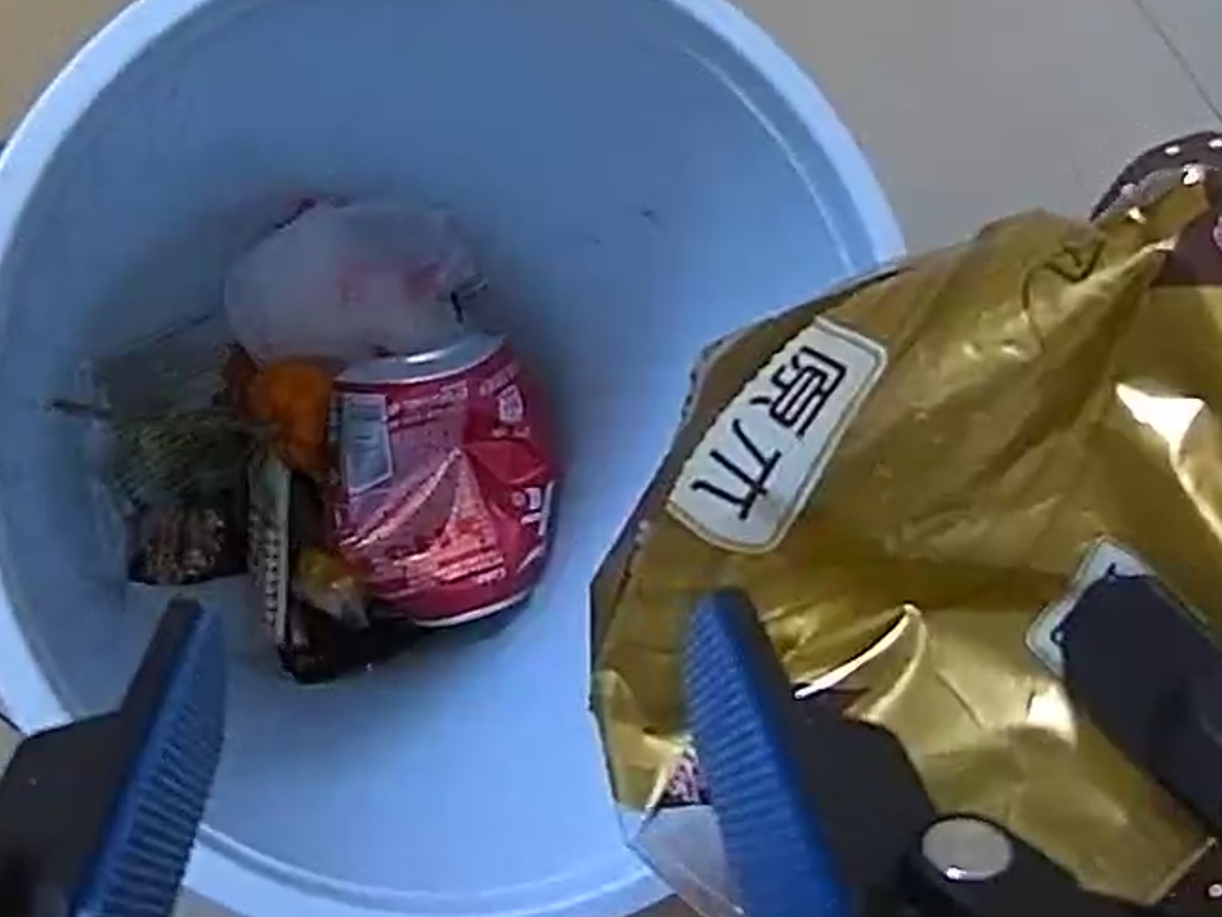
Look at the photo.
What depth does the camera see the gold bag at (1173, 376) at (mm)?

135 millimeters.

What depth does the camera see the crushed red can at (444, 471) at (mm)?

440 millimeters.

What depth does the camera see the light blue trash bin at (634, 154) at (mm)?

338 millimeters.

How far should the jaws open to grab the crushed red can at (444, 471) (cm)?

Close to 8.9 centimeters.

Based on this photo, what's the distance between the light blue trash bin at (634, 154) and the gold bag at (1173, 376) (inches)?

Looks like 8.5 inches.

